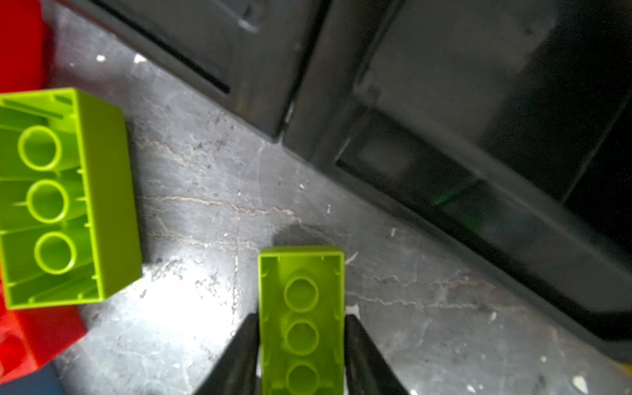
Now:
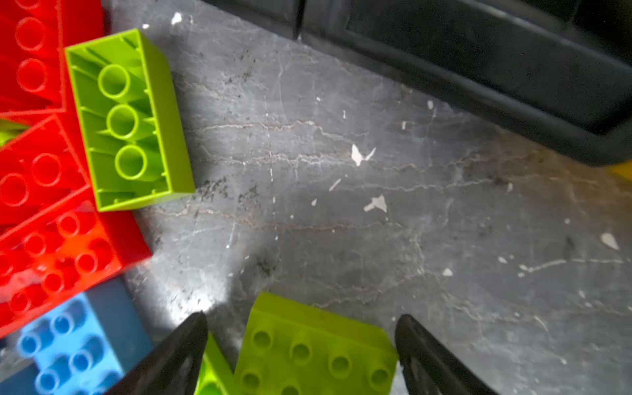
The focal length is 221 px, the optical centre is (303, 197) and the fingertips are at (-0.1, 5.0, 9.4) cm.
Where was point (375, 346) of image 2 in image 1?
out of view
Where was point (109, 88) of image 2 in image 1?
[34, 154]
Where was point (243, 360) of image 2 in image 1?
out of view
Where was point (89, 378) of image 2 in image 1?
out of view
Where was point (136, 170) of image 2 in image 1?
[62, 263]
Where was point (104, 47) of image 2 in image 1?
[29, 102]
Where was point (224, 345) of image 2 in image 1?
out of view
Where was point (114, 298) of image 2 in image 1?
[33, 386]
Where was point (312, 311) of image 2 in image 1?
out of view
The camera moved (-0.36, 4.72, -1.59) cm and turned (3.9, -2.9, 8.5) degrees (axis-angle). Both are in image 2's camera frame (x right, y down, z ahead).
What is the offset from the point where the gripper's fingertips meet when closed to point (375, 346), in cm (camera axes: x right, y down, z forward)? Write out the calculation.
Same point in image 1: out of view, so can't triangulate
Depth: about 9.1 cm
Right of the camera: about 3.0 cm
Down from the camera: about 5.7 cm
From the fingertips = (right, down, depth) - fingertips = (3.0, 5.7, 9.1) - (-0.1, 5.0, 9.4) = (3.1, 0.7, -0.3) cm
Would closing now pinch that exact spot? maybe
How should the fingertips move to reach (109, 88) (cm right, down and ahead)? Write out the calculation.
Same point in image 1: (34, 154)
Lens distortion: small
With the camera's turn undone = (34, 154) rotated by (-3.9, 2.9, -8.5) degrees = (59, 208)
Parallax in y = 208 - 88 = 120 px
Pixels from centre = 208 - 197 = 11 px
Depth = (focal length * move down - pixels from centre * move ahead) / parallax = (221 * 4.72 - 11 * (-1.59)) / 120 = (1043.12 - (-17.49)) / 120 = 1060.61 / 120 = 8.8 cm
Right of the camera: about -7.7 cm
Down from the camera: about -4.1 cm
From the fingertips = (right, down, depth) - fingertips = (-7.7, -4.1, 8.8) - (-0.1, 5.0, 9.4) = (-7.6, -9.1, -0.6) cm
Would closing now pinch that exact spot? no
